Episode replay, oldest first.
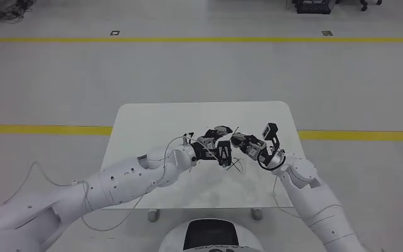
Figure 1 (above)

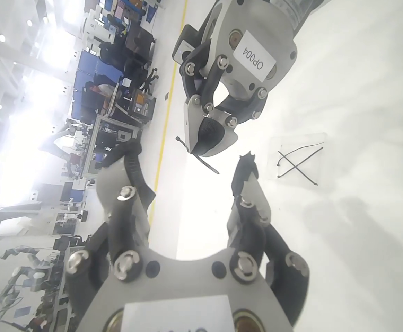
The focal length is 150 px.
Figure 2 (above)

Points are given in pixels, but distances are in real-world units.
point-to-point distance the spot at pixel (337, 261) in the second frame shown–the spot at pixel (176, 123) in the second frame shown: 2.1 m.
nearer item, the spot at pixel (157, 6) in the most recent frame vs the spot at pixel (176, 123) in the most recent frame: The spot at pixel (176, 123) in the most recent frame.
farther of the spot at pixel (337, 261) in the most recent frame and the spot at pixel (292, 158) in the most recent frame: The spot at pixel (292, 158) in the most recent frame.
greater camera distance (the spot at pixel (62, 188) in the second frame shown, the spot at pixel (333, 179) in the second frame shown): The spot at pixel (62, 188) in the second frame shown.
